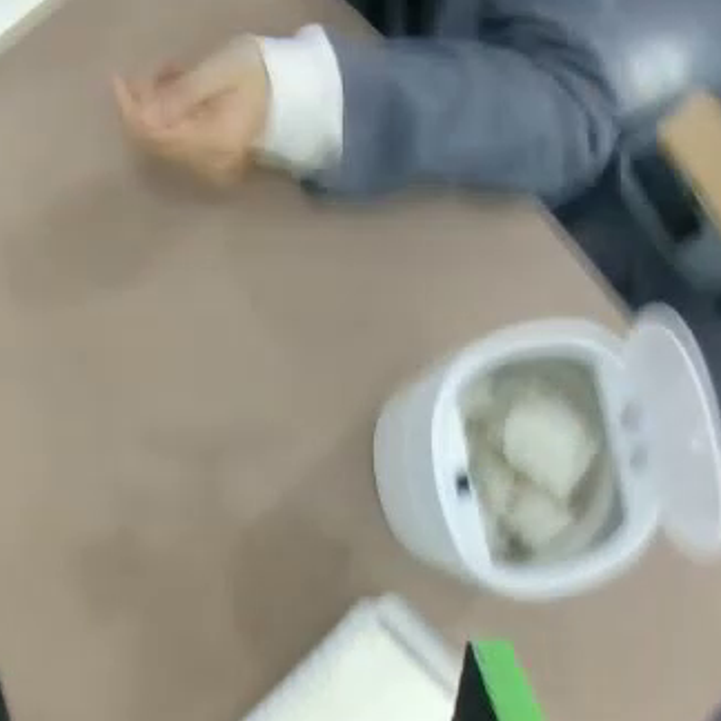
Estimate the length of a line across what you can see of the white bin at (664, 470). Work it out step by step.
Physical size ≈ 14.3 cm
Edge pixels: (517, 326), (583, 589)
Size in the image = sqrt((583 - 517)^2 + (589 - 326)^2) = 271 px
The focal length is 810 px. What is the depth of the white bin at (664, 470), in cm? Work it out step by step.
Depth = focal length * physical size / size in the image = 810 * 14.3 / 271 = 42.7 cm
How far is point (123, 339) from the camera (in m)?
0.51
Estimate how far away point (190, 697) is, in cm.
51.6
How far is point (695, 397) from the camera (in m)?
0.33
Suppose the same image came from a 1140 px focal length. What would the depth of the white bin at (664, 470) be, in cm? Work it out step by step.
Depth = focal length * physical size / size in the image = 1140 * 14.3 / 271 = 60.2 cm
